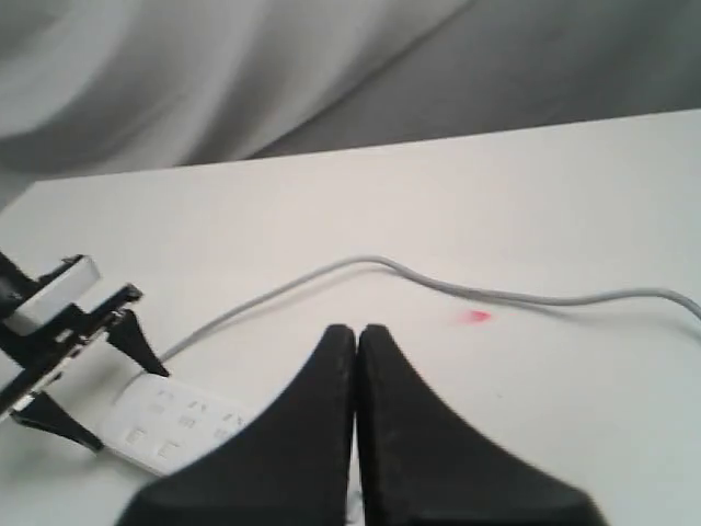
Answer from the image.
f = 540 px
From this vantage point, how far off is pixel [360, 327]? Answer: Maybe 50.1 cm.
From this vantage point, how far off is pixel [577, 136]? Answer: Maybe 60.0 cm.
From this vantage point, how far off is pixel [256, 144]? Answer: Maybe 113.0 cm.
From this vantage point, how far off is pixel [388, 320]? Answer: Maybe 49.5 cm.
